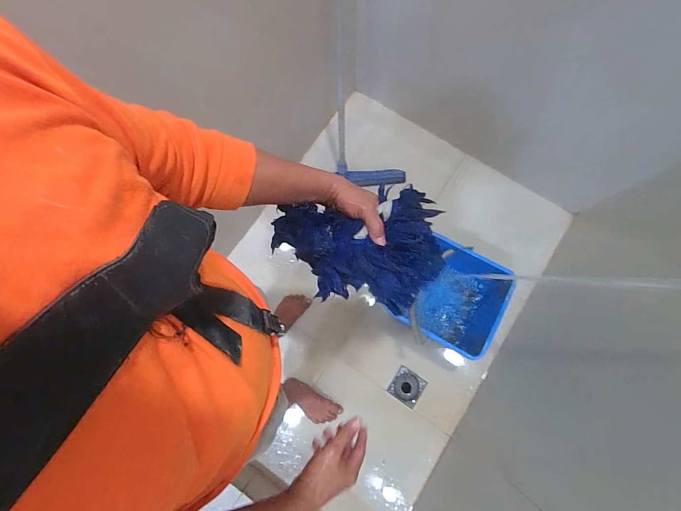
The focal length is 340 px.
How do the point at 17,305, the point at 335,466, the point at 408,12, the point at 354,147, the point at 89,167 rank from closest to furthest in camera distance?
the point at 17,305 → the point at 89,167 → the point at 335,466 → the point at 408,12 → the point at 354,147

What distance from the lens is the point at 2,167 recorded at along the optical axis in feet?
0.575

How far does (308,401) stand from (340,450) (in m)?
0.791

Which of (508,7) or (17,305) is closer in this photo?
(17,305)

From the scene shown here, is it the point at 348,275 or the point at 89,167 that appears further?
the point at 348,275

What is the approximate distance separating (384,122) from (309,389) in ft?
3.759

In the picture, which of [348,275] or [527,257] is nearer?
[348,275]

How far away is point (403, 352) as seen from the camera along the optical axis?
4.297 ft

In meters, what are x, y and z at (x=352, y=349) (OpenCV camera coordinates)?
(0.046, 0.378, 1.349)

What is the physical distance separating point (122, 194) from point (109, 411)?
5.59 inches

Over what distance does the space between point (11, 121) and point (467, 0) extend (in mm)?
1202

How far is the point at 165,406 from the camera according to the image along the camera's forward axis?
25.5 cm

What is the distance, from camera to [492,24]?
3.357 feet

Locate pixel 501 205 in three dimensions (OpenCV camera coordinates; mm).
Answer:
(658, -207, 1379)

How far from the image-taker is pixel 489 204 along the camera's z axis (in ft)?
4.544

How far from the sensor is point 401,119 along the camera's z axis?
145.3 cm

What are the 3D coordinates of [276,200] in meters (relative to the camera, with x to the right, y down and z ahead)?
(-0.096, -0.084, 0.509)

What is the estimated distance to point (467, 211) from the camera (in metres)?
1.400

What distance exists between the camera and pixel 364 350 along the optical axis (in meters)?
1.342

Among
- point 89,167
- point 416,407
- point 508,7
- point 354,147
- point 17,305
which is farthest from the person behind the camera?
point 354,147

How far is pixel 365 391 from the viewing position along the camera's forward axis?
127.6 centimetres

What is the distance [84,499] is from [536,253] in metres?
1.451

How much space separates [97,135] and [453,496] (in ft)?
4.471
